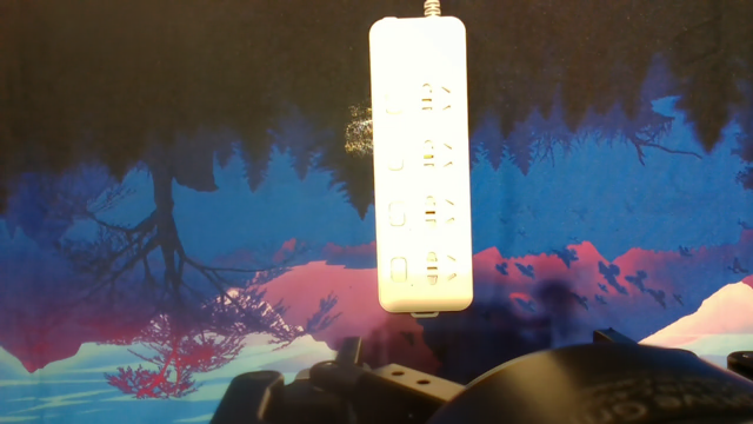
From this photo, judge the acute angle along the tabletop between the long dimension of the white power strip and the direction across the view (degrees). 88 degrees
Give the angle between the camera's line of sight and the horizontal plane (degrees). 88 degrees
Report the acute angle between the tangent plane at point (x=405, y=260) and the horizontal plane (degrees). 3 degrees
